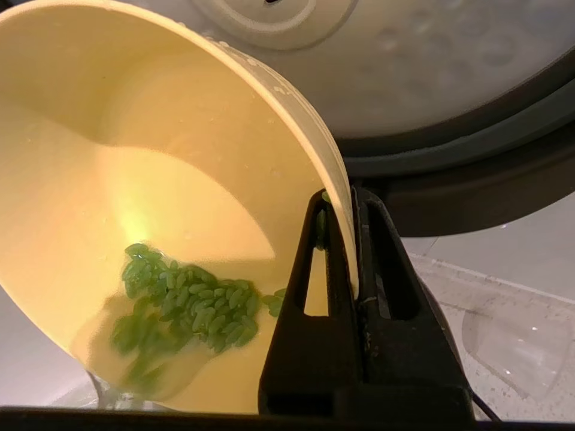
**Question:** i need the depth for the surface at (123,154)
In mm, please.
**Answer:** 192 millimeters

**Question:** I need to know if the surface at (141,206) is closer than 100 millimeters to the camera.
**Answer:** no

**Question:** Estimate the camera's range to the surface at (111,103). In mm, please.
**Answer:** 175 millimeters

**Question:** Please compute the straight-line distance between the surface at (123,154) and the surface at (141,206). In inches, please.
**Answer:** 1 inch

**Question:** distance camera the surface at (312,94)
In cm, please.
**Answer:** 27 centimeters

